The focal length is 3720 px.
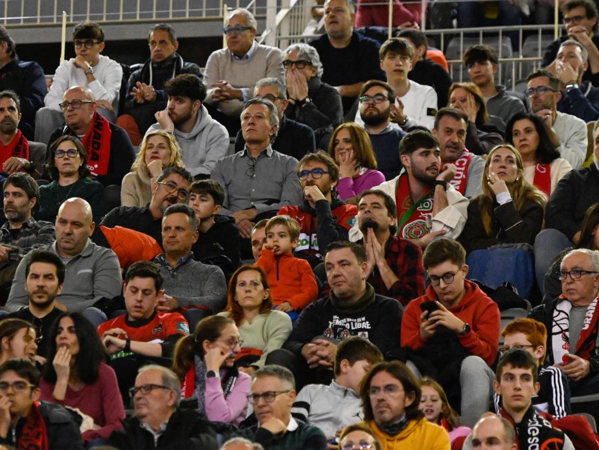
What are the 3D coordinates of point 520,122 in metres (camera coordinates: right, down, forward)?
(1.03, -0.47, 17.38)

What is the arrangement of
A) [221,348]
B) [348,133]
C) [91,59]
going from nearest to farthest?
[221,348]
[348,133]
[91,59]

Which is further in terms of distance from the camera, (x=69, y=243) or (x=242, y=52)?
(x=242, y=52)

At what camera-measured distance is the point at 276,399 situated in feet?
42.9

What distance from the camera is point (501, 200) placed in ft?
53.0

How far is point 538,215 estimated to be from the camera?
16.1 metres

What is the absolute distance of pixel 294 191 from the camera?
17024mm

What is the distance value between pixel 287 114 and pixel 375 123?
3.55 ft

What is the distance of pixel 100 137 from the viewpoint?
18.7 m

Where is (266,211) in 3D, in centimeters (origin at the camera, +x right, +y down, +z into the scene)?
(-15, -6, 1705)

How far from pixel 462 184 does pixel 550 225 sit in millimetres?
995

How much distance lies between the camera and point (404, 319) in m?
14.5

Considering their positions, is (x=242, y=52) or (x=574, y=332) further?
(x=242, y=52)

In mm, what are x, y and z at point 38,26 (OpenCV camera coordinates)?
(-1843, -1397, 26251)

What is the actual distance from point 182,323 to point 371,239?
2.93 ft

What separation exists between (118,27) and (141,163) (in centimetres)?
814

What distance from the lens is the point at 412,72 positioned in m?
20.1

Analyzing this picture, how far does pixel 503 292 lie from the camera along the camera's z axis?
1525 centimetres

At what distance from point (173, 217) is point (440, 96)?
4.44 meters

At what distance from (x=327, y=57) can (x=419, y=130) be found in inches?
147

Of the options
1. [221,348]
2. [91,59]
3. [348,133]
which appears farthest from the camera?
[91,59]

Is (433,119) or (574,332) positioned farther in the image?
(433,119)

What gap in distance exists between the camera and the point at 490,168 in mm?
16159
